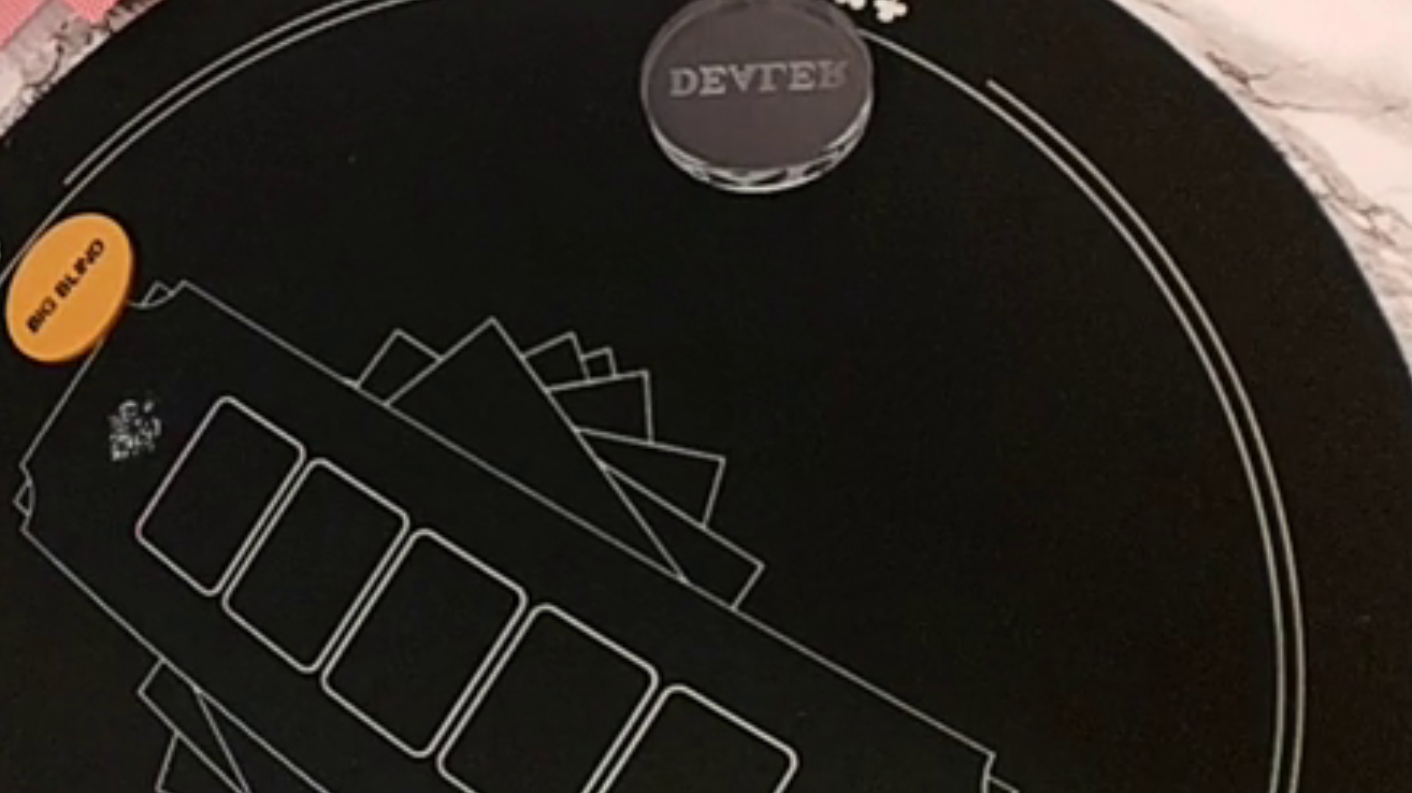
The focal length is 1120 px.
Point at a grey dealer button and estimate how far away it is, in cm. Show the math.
Pixel: (762, 72)
Opposite edges: (643, 88), (872, 88)
Size in the image = 872 - 643 = 229 px
Actual size: about 5.9 cm
Depth = focal length * actual size / size in the image = 1120 * 5.9 / 229 = 28.9 cm
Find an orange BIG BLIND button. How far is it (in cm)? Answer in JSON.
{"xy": [69, 298], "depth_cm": 31.6}
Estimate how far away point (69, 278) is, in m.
0.32
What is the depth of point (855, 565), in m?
0.23
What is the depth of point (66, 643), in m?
0.28
